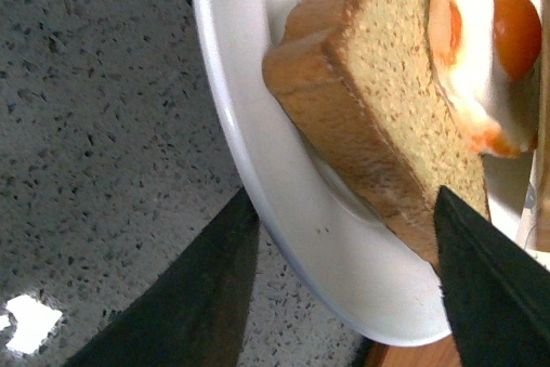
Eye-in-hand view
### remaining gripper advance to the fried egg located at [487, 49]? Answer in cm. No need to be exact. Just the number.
6

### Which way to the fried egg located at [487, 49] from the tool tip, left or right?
right

